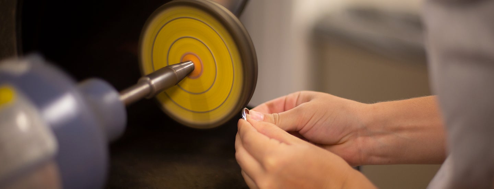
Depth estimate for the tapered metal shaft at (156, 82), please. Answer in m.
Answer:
0.573m
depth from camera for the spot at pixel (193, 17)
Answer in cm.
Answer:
63.5cm
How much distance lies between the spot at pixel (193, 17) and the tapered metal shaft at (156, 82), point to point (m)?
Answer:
0.124m
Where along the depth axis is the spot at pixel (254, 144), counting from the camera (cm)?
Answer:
55.3cm
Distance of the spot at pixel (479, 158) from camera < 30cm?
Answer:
no
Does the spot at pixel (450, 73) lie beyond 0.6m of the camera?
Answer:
no
